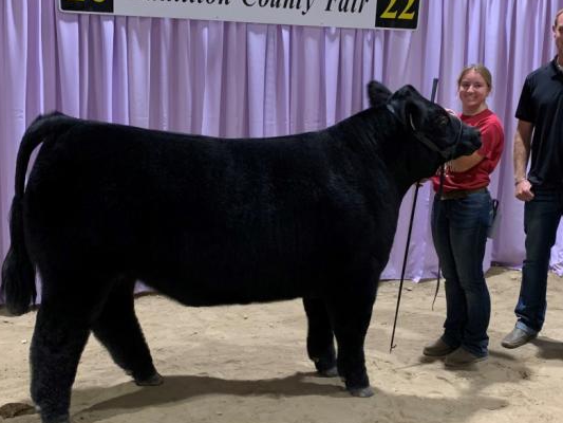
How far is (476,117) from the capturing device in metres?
3.58

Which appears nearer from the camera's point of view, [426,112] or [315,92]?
[426,112]

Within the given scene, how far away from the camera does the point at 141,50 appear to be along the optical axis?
4814mm

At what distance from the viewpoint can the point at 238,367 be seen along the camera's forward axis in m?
3.73

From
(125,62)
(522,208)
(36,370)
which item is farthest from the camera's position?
(522,208)

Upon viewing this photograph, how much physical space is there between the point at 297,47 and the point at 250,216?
2510 millimetres

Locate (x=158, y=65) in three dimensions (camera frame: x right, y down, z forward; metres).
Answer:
(-0.75, -0.90, 4.93)

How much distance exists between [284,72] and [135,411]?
8.79ft

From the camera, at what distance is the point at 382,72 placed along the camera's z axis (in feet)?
17.7

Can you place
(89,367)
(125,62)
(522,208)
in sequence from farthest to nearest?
(522,208) > (125,62) > (89,367)

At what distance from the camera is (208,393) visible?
11.1 ft

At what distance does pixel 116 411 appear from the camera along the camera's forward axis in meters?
3.18

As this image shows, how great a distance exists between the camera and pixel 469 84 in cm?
354

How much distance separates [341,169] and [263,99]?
6.93ft

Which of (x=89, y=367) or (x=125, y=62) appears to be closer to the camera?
(x=89, y=367)

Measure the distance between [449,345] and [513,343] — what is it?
38 centimetres

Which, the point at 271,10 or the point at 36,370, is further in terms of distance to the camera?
the point at 271,10

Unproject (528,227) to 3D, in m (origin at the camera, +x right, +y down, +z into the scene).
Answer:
(1.23, 0.08, 3.88)

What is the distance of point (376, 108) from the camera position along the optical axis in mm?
3255

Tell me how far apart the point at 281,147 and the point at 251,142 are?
0.39 feet

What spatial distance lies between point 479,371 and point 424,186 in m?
1.97

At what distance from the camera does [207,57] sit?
16.3 feet

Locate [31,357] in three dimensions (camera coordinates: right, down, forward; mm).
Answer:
(-907, 532, 2928)
